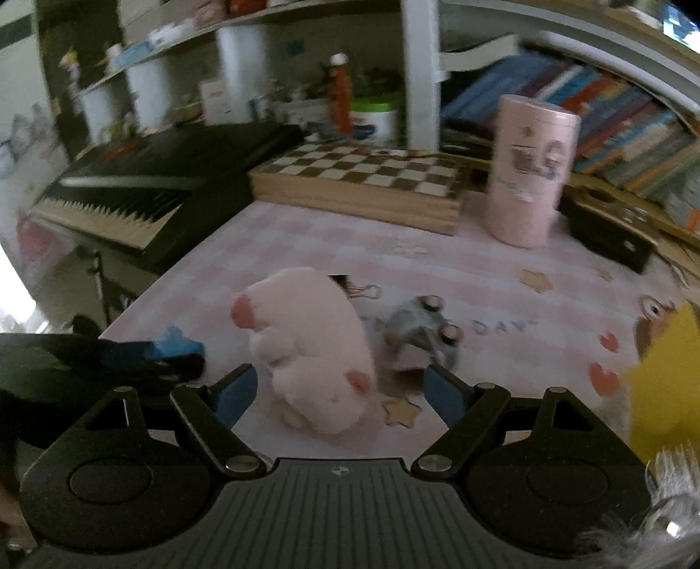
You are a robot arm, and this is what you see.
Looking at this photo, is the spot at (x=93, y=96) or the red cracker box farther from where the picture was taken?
Not visible.
Give me the depth of the wooden chessboard box. (Unit: cm) Leave out the unit.
37.4
Camera-to-pink cylinder tin range in cm? Leave out the unit.
27.4
Find the distance between the pig and the camera. (Unit: cm) Leave out the unit.
18.1
